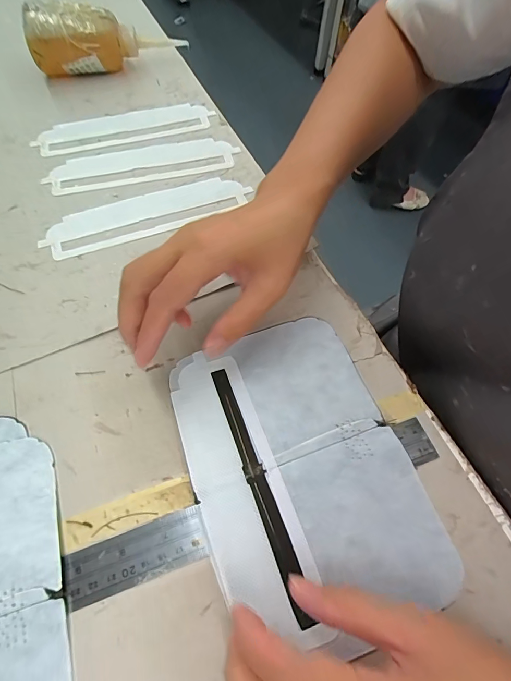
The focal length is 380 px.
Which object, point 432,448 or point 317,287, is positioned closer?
point 432,448

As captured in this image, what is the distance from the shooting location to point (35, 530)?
0.736 ft

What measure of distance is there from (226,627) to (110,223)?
1.035ft

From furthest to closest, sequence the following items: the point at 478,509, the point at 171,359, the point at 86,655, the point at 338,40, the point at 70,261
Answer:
the point at 338,40 → the point at 70,261 → the point at 171,359 → the point at 478,509 → the point at 86,655

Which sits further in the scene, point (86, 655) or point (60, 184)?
point (60, 184)

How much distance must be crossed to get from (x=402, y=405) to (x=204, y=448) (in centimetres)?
13.9

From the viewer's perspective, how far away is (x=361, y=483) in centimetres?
24.2

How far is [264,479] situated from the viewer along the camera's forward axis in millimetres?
243

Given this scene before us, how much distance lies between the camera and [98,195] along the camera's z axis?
361 mm

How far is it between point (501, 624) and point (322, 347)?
18.8 cm

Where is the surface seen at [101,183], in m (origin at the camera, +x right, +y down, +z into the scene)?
(-0.147, -0.150, 0.367)

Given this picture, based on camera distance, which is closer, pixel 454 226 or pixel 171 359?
pixel 454 226

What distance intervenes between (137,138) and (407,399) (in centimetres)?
36.7

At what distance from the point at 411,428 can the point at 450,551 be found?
0.073m

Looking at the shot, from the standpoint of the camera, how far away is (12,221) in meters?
0.344

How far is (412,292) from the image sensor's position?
0.925 ft

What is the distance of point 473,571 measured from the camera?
0.220 m

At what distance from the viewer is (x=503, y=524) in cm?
23.1

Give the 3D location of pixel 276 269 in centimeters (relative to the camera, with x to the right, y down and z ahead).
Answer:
(1.3, -4.4, 23.5)

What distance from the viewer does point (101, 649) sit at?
0.203 metres

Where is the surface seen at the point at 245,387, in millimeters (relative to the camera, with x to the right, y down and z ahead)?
(-7, 33, 273)

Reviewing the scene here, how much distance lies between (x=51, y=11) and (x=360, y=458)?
53.5 cm

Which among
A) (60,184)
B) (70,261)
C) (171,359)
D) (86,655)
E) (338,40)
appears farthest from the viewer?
(338,40)
